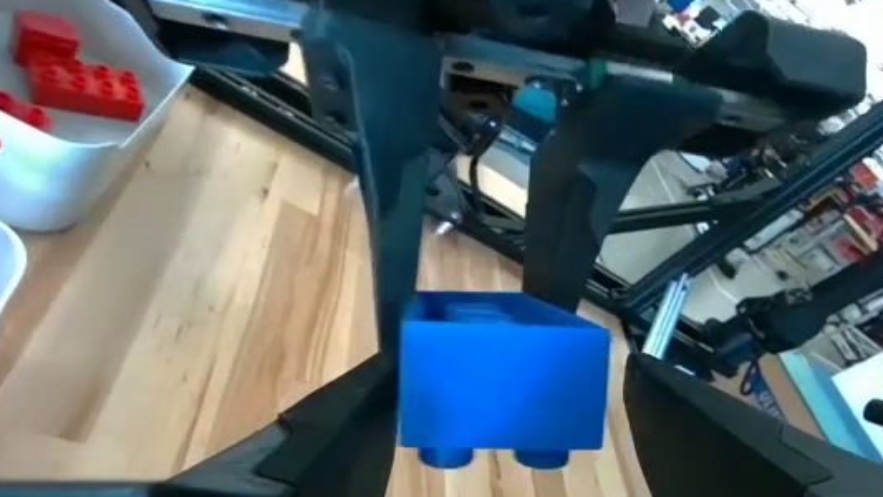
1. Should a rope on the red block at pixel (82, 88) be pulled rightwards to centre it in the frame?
Yes
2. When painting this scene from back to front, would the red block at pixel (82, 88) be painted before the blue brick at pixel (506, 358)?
Yes
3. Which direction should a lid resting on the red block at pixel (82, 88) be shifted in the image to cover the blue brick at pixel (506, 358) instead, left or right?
Right
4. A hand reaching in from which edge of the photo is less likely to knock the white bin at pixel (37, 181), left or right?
Right
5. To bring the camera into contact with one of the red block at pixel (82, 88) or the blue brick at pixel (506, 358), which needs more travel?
The red block
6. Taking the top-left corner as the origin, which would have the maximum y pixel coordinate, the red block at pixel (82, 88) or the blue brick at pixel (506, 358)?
The blue brick
